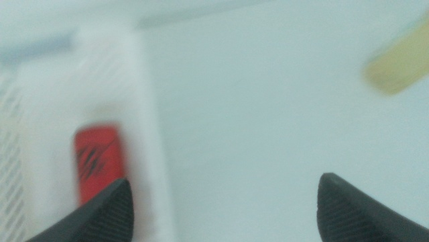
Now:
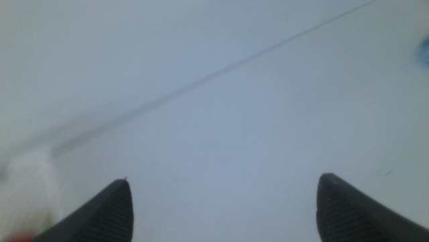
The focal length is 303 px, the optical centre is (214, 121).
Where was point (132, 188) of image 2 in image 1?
[205, 112]
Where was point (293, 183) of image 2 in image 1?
[411, 155]
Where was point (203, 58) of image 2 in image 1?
out of view
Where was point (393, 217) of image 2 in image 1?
on the gripper
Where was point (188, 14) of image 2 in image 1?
out of view
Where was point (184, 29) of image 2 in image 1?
out of view
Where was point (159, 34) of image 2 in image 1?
out of view
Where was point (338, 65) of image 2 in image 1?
out of view
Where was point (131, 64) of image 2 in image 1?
out of view
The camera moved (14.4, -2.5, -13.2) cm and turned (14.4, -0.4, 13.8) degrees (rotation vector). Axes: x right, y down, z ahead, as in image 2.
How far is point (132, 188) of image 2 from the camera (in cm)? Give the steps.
Same point in image 1: (205, 112)
Lens distortion: small
Without the rotation = (205, 112) rotated by (-14.4, 0.4, -13.8) degrees = (214, 191)
Disparity in x = 214 − 132 = 82 px
Pixels from centre = 214 − 214 = 0 px
Depth = (focal length × move right − pixels from centre × move ahead) ÷ disparity = (303 × 14.4 − 0 × (-13.2)) ÷ 82 = (4363.2 − 0) ÷ 82 = 4363.2 ÷ 82 = 53.2 cm
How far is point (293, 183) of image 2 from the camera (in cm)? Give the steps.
Same point in image 1: (411, 155)
Lens distortion: small
Without the rotation = (411, 155) rotated by (-14.4, 0.4, -13.8) degrees = (434, 183)
Disparity in x = 434 − 293 = 141 px
Pixels from centre = 434 − 214 = 220 px
Depth = (focal length × move right − pixels from centre × move ahead) ÷ disparity = (303 × 14.4 − 220 × (-13.2)) ÷ 141 = (4363.2 − (-2904)) ÷ 141 = 7267.2 ÷ 141 = 51.5 cm
